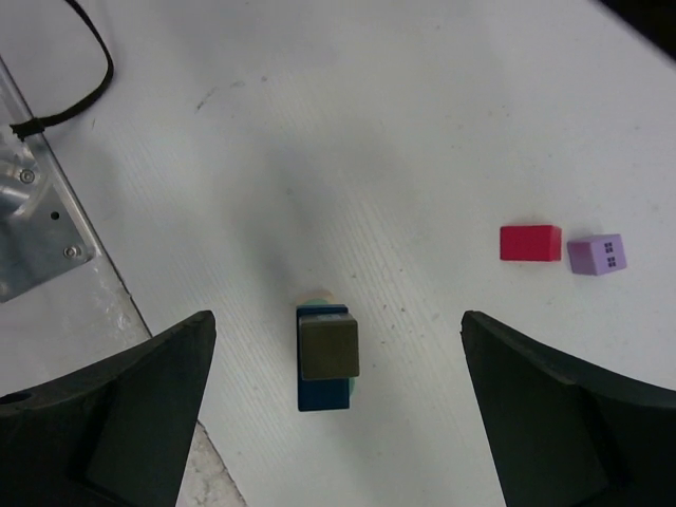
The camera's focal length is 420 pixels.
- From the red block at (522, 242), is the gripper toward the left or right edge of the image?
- Left.
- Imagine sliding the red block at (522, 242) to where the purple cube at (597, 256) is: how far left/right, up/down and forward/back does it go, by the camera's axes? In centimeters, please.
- Right: 6.0 cm, down: 1.2 cm, back: 0.7 cm.
